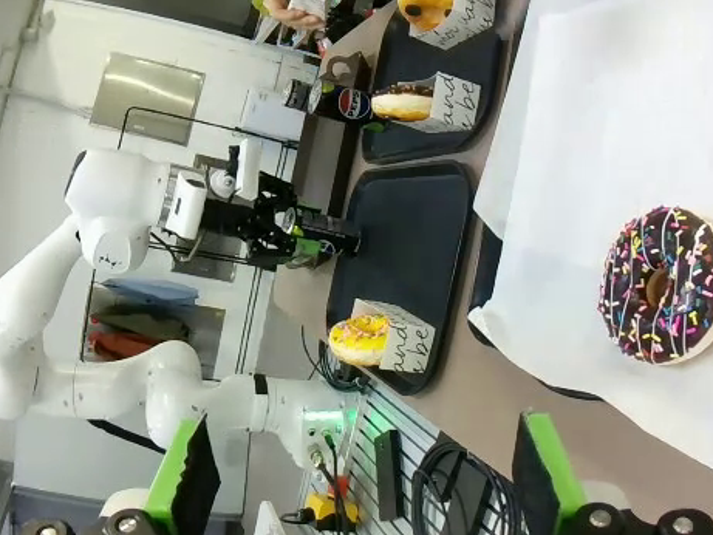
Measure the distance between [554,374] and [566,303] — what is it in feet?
0.185

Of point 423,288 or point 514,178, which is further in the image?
point 423,288

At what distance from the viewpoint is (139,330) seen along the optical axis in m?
4.163

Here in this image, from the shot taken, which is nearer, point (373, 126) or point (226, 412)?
point (373, 126)

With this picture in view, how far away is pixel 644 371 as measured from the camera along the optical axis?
1.022 ft

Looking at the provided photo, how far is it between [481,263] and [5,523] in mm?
4664

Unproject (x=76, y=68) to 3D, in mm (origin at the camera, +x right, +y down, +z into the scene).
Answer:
(-2104, -1500, 3674)

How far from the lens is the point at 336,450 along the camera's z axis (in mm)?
1064

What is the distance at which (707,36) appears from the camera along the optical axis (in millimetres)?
306

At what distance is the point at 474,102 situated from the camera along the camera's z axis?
1.898ft

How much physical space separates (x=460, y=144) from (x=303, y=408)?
0.664 meters

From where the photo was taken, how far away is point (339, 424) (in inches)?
42.48

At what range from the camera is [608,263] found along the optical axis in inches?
12.89

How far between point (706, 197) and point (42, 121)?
4370 mm

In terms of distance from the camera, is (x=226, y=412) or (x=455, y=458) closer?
(x=455, y=458)

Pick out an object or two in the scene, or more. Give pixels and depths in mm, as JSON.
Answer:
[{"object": "papered tray", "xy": [658, 73], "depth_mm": 346}, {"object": "chocolate donut", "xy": [667, 283], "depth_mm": 285}]

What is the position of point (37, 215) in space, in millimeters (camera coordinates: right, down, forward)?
(-2415, -394, 3767)

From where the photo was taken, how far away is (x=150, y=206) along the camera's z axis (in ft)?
2.207
